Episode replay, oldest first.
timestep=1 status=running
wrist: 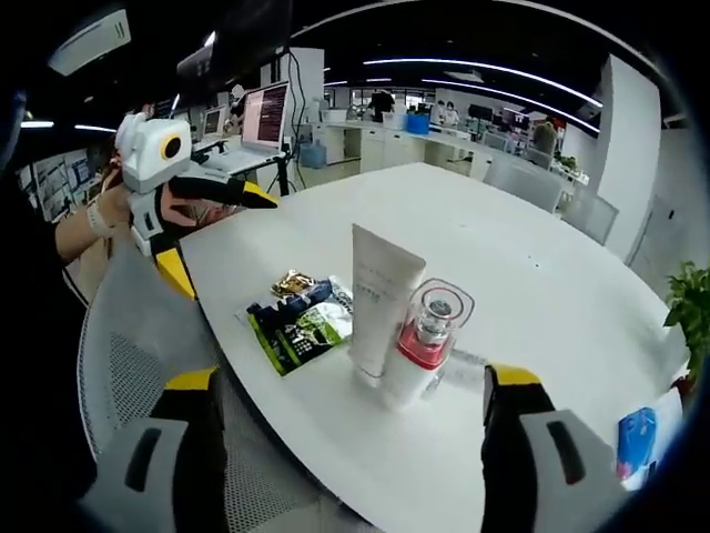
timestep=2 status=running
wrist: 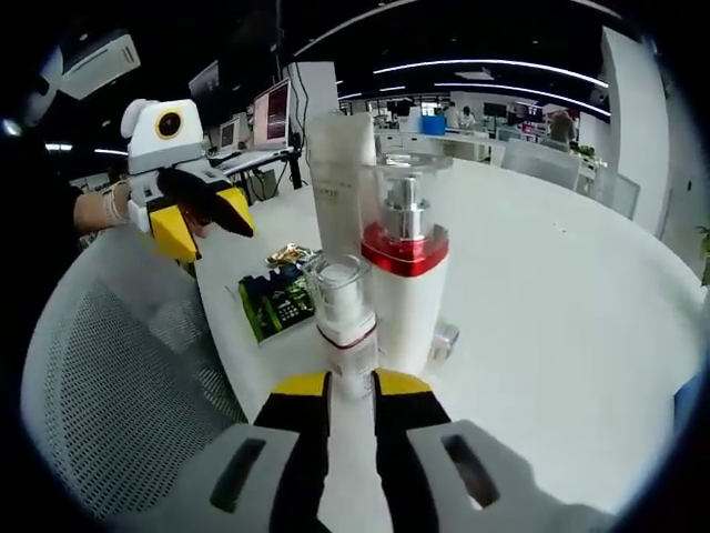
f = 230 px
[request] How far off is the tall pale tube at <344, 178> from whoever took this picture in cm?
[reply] About 11.7 centimeters from the camera.
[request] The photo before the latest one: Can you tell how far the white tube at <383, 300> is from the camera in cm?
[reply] Maybe 16.6 centimeters.
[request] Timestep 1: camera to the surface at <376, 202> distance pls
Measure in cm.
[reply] The camera is 65.4 centimeters from the surface at <376, 202>.
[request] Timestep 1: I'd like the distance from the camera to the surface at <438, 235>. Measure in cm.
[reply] Estimated at 51.9 centimeters.
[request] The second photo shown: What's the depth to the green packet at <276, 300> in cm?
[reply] Around 26.8 centimeters.
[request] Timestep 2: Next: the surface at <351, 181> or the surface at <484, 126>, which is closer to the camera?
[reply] The surface at <351, 181>, by the look of it.
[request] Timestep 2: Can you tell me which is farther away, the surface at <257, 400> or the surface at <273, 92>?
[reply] I think the surface at <273, 92>.
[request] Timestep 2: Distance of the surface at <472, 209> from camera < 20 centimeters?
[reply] No.
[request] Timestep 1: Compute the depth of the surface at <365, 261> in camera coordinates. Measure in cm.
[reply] The surface at <365, 261> sits about 16.5 centimeters away.
